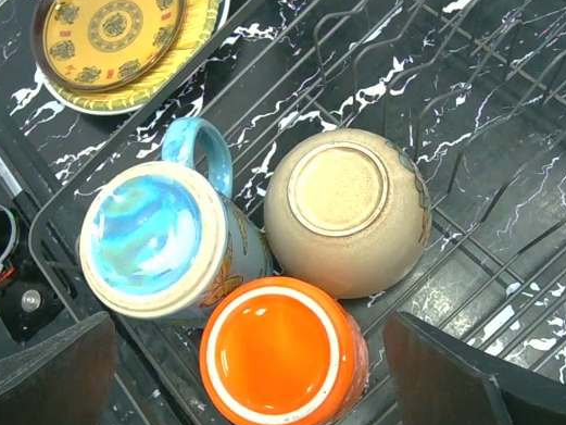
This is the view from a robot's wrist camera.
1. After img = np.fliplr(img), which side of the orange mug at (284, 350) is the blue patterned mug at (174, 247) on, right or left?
right
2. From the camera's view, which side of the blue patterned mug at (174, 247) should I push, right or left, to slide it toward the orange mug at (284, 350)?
left
